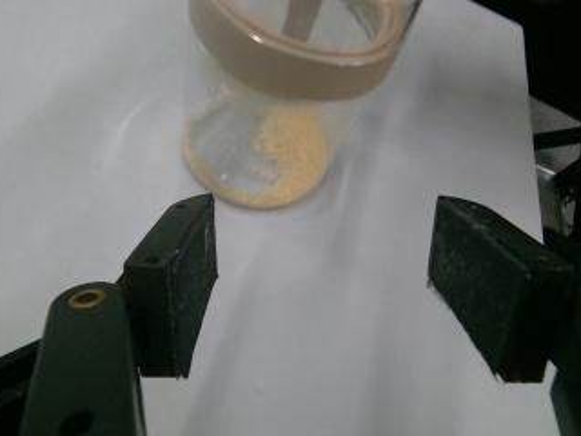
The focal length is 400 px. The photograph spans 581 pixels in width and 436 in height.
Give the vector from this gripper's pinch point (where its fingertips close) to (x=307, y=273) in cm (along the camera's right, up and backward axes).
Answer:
(0.0, -2.5, -7.9)

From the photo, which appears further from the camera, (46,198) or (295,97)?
(46,198)

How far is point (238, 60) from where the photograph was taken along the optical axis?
0.126 meters

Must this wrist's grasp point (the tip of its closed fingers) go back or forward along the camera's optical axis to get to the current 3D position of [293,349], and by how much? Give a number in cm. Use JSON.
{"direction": "forward", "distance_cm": 5.8}

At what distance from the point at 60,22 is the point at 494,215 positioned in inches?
9.76

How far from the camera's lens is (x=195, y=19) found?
127mm

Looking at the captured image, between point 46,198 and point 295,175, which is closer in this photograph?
point 46,198

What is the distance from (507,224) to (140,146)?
0.559ft

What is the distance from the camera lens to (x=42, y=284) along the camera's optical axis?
6.07 inches

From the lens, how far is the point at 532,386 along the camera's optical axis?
0.196m

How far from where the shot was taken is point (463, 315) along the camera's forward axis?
0.090 m

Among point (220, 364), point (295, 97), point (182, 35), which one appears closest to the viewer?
point (295, 97)

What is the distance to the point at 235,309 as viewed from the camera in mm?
171

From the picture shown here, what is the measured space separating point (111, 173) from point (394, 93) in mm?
193

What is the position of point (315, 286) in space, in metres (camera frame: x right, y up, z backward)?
(0.012, -0.032, -0.188)

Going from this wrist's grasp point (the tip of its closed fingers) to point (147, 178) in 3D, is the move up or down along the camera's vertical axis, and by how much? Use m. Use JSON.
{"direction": "up", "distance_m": 0.021}

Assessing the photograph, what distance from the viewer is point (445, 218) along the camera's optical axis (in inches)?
3.84

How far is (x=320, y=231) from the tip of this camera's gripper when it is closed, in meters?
0.093

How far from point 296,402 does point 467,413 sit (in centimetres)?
8.2

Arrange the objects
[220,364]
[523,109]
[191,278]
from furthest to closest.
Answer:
[523,109], [220,364], [191,278]

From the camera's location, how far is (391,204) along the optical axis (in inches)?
8.94

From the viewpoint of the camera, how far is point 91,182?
7.11 inches

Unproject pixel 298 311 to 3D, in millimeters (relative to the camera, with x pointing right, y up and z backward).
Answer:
(4, -43, -179)

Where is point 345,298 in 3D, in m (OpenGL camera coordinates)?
(0.026, -0.039, -0.190)

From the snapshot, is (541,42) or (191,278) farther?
(541,42)

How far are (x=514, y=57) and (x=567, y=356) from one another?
354 mm
